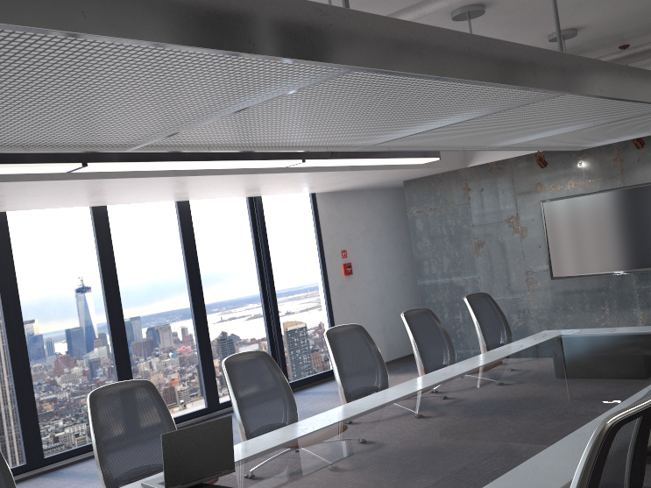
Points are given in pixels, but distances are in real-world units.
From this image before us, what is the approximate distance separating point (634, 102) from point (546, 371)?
1.73 m

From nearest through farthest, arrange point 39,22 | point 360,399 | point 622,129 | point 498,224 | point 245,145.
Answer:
1. point 39,22
2. point 245,145
3. point 360,399
4. point 622,129
5. point 498,224

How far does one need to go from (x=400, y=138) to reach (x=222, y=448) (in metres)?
2.14

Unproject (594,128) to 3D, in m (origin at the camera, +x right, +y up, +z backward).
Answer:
(1.92, 0.83, -5.74)

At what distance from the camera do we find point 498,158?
9.86 m

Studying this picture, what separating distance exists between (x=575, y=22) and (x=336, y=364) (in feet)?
12.1

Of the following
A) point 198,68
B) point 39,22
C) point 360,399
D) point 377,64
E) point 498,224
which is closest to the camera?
point 39,22

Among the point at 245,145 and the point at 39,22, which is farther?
the point at 245,145

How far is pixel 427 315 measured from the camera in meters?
6.30

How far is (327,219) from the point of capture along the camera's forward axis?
10.8m

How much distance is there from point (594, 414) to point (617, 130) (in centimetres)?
307

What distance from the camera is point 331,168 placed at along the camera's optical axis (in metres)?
8.13

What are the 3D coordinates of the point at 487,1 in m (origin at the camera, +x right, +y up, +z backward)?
(1.17, 1.76, -5.82)

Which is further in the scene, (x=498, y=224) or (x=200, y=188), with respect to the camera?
(x=498, y=224)

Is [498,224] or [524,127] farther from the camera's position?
[498,224]

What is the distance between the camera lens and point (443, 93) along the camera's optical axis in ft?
11.2

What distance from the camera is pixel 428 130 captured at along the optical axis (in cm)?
436

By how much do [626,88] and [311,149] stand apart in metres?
1.74

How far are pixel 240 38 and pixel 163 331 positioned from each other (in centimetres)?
682

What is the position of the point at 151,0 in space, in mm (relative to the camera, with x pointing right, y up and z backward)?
(-441, 615, -1966)

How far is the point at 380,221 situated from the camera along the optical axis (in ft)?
38.6

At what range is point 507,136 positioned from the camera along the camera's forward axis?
5.39 meters

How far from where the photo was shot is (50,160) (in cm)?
452
